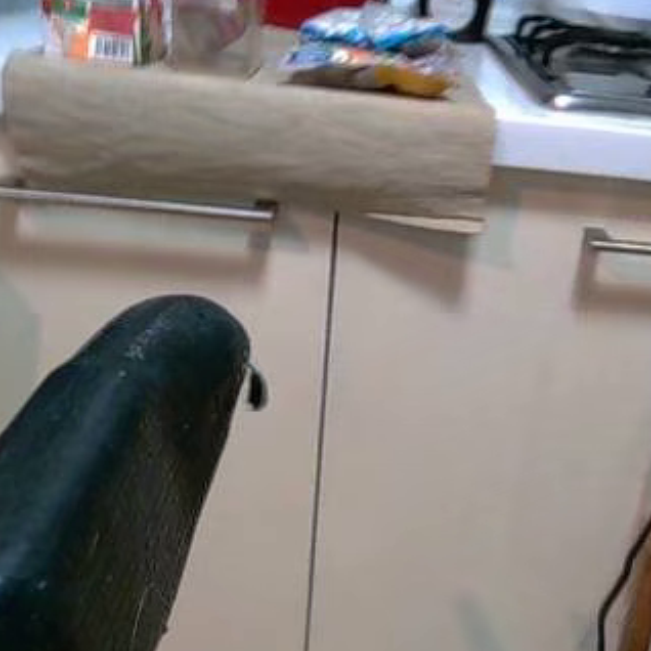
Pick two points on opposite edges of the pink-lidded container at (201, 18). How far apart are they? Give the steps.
Physical size ~ 6.4 cm
Edge pixels: (168, 15), (260, 25)
Size in the image = sqrt((260 - 168)**2 + (25 - 15)**2) = 93 px
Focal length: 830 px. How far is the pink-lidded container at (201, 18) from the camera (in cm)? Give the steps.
Depth = focal length * physical size / size in the image = 830 * 6.4 / 93 = 57.1 cm
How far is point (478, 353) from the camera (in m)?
0.677
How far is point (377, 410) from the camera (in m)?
0.696
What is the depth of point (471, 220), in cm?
60.4
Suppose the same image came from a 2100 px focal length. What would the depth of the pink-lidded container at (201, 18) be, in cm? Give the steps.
Depth = focal length * physical size / size in the image = 2100 * 6.4 / 93 = 144.5 cm
